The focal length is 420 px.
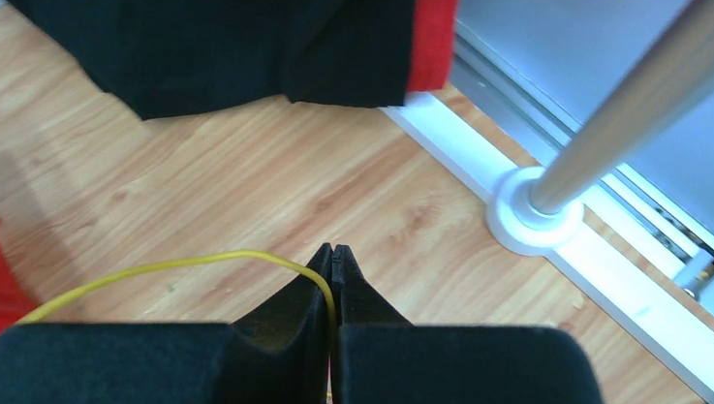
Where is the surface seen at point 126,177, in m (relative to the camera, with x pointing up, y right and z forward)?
(0.019, -0.183, 0.327)

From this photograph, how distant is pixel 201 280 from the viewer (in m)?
0.298

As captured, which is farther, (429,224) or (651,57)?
(429,224)

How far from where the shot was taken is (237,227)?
0.310m

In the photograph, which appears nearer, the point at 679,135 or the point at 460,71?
the point at 679,135

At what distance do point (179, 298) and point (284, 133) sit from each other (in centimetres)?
14.7

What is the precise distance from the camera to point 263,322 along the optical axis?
8.0cm

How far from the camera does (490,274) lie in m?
0.290

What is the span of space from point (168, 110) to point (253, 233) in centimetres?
11.8

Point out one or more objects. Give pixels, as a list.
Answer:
- yellow wire (159,265)

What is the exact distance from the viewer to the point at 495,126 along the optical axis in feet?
1.073

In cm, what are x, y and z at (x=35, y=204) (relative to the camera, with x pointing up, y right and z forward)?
(-0.2, -25.4, 32.3)

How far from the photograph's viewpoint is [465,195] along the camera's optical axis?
0.310 metres

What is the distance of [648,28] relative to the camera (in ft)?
0.868

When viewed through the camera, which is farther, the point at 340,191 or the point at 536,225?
the point at 340,191

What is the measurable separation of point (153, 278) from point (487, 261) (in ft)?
0.787

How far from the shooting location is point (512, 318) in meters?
0.279

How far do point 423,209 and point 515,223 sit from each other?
6.5 centimetres
